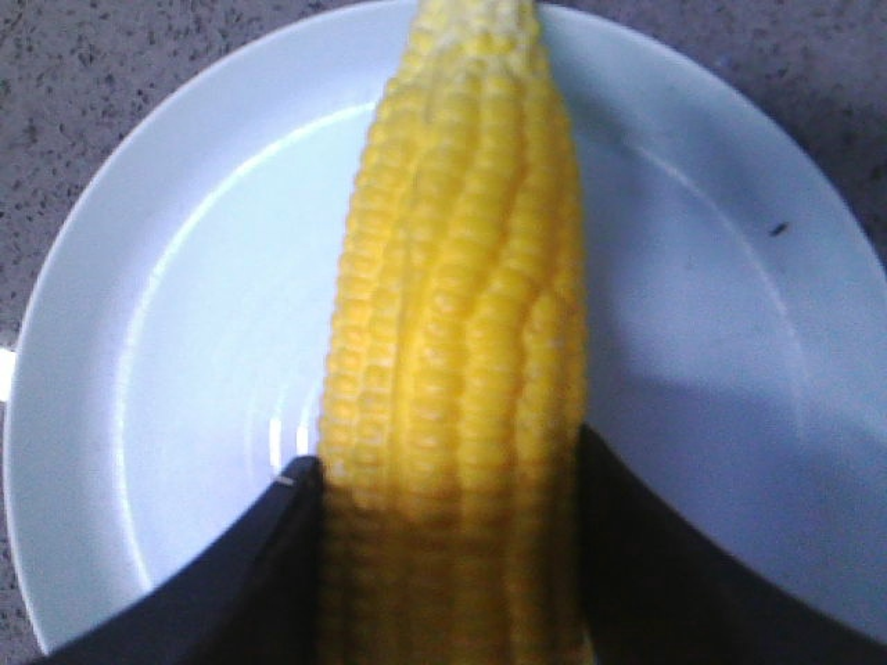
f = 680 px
Someone sees this photo directly on a screen. Which half, left or right, should they look at to find the part of the plate at pixel (173,342)? left
If the photo were rotated 360 degrees, which side would the plate at pixel (173,342) end up on, right or left? left
